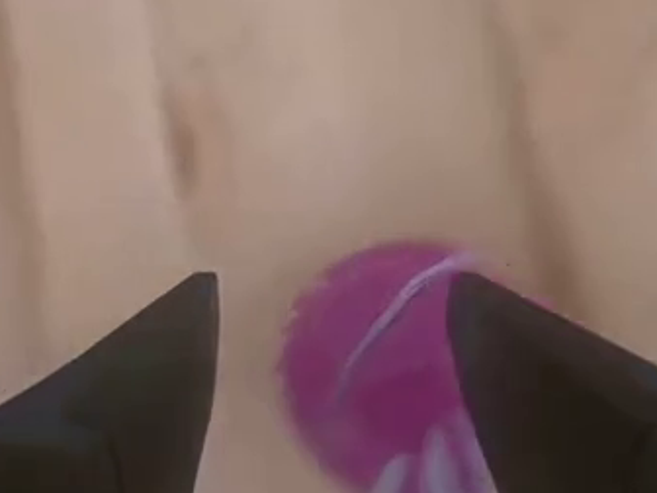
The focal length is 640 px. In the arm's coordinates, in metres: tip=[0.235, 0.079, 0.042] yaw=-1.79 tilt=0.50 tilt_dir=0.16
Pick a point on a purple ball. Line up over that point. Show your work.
Purple ball: at (390, 372)
Going straight down, the gripper lands at: (363, 279)
Offset right in the picture ≈ 0.007 m
Offset up in the picture ≈ -0.020 m
Picture right, in the arm's axes = (cos(yaw), sin(yaw)) = (cos(-1.79), sin(-1.79)) = (-0.217, -0.976)
Picture up, in the arm's axes = (-sin(yaw), cos(yaw)) = (0.976, -0.217)
Move = offset right × picture right + offset up × picture up = 0.007 × (-0.217, -0.976) + (-0.020) × (0.976, -0.217) = (-0.021, -0.002) m
Goal = tip + move = (0.235, 0.079) + (-0.021, -0.002) = (0.214, 0.077) m
Distance to move = √((-0.021)² + (-0.002)²) = 0.021 m
Already lined up (within 0.02 m)? 0.021 ≥ 0.02, so no
